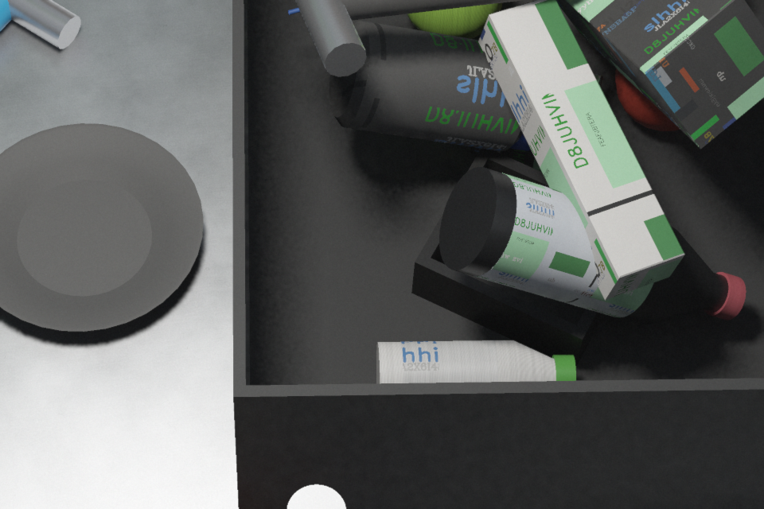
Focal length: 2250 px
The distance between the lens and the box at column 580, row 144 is 142cm.
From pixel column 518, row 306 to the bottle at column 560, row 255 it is 9cm.
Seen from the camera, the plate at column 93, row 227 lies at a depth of 155cm.
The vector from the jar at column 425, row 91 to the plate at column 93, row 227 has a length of 25cm.
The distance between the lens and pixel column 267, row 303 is 153cm.
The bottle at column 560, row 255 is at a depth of 141cm.
